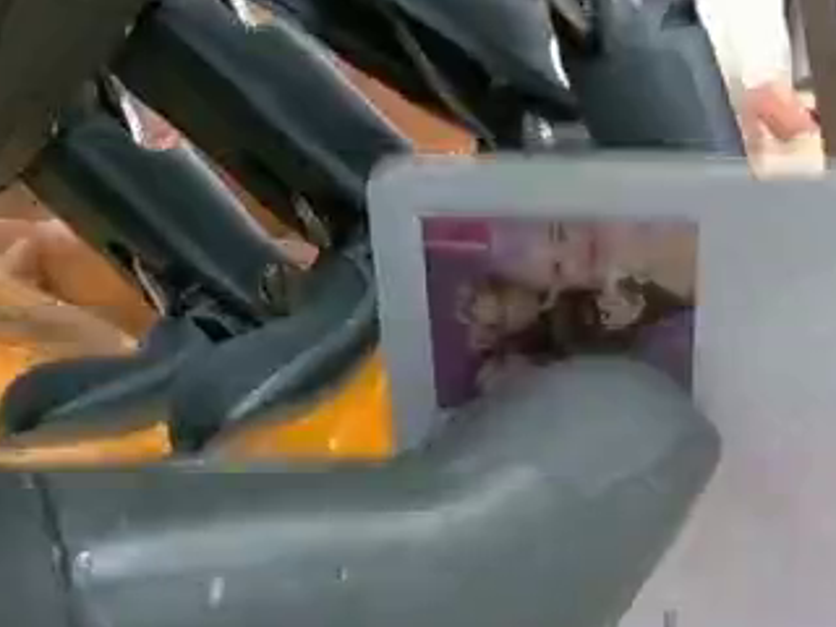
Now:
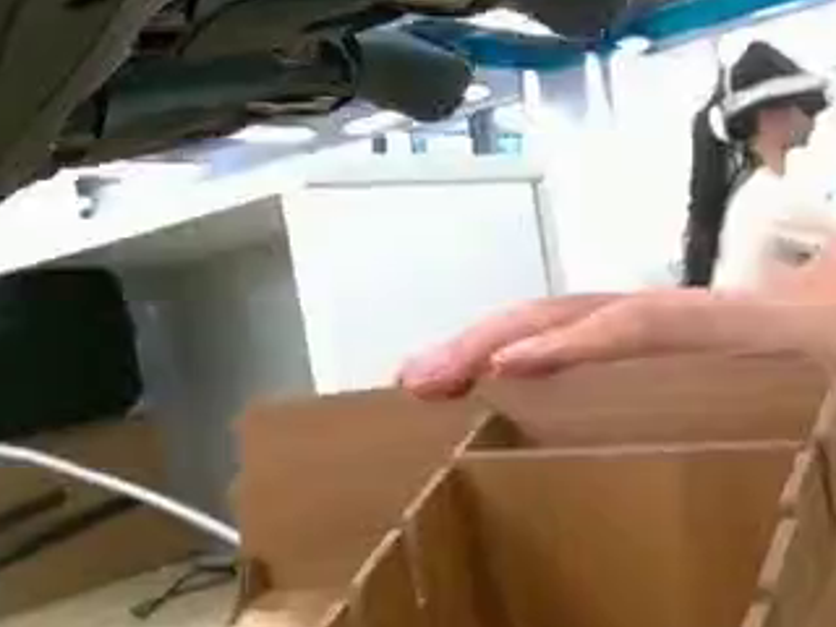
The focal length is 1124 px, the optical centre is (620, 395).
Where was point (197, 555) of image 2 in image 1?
hidden
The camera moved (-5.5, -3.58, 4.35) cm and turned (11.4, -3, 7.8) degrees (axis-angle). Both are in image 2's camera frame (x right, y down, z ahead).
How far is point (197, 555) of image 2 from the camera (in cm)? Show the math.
Match in image 1: hidden, so can't triangulate
Estimated depth ~ 81.3 cm
